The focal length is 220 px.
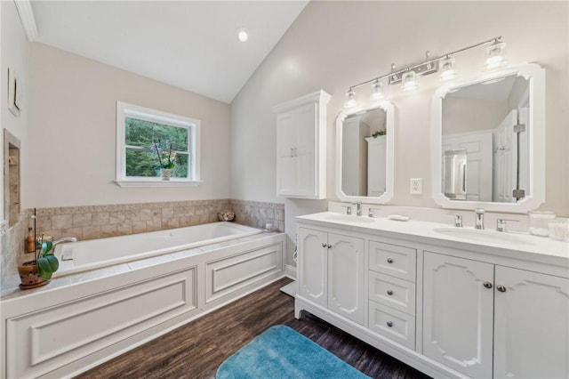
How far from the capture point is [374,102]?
2.02m

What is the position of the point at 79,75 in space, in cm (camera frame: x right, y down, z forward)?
(-215, -120, 232)

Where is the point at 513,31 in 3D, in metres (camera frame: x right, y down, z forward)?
(1.45, -1.00, 1.41)

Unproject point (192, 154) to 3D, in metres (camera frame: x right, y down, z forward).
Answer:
(-1.37, -0.52, 3.31)

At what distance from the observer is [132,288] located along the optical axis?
165cm

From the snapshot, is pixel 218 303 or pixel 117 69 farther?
pixel 117 69

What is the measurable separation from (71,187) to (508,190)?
148 inches

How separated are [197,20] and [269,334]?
123 inches

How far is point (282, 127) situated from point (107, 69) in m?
2.06

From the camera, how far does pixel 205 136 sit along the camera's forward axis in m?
3.37

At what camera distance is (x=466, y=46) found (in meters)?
1.57

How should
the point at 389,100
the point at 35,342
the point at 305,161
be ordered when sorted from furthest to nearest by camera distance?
the point at 305,161 → the point at 389,100 → the point at 35,342

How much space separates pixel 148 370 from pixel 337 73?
9.62 ft

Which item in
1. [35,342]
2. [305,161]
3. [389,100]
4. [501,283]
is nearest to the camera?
[501,283]

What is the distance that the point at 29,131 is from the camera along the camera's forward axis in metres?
2.07

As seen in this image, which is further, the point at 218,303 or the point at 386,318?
the point at 218,303

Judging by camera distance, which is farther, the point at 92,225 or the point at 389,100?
the point at 92,225

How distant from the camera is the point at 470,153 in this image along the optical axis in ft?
5.16

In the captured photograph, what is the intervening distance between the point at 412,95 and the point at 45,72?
11.1 ft

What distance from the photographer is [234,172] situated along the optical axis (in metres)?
3.59

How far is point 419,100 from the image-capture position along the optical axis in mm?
1777

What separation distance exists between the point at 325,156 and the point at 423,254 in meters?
1.37

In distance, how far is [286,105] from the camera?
2.47 m
